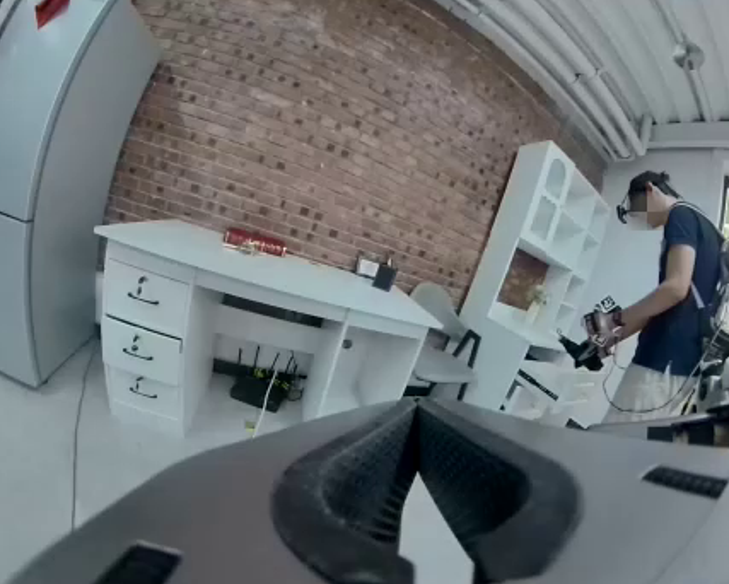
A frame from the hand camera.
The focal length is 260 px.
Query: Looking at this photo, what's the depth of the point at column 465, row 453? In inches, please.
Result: 2.9 in
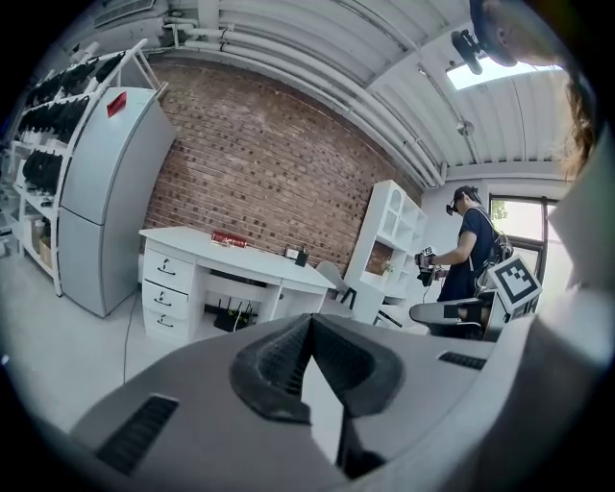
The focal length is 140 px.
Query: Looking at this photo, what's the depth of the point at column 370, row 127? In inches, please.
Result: 53.6 in
